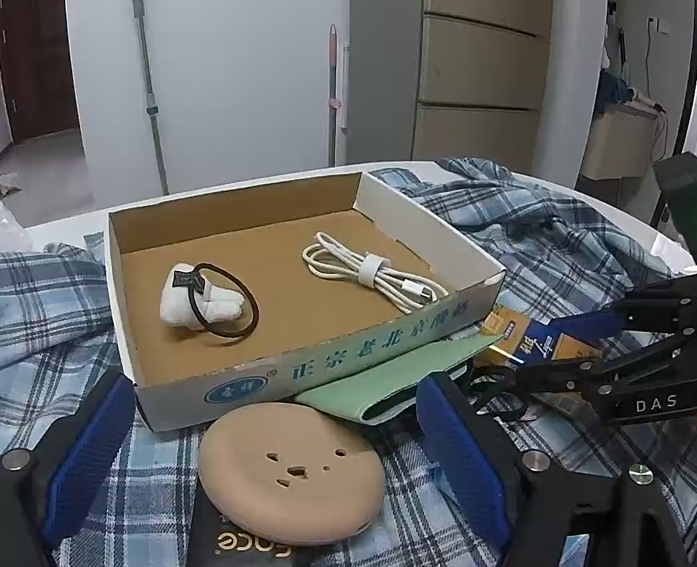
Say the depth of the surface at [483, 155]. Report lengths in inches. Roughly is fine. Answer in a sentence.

Looking through the camera, the surface at [483, 155] is about 46 in away.

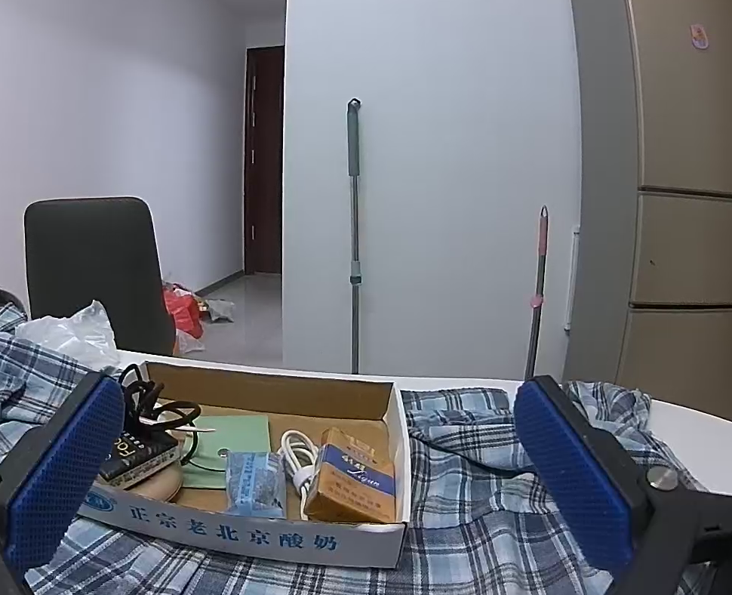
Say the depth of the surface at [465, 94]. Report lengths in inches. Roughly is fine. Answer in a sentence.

Looking through the camera, the surface at [465, 94] is about 50 in away.

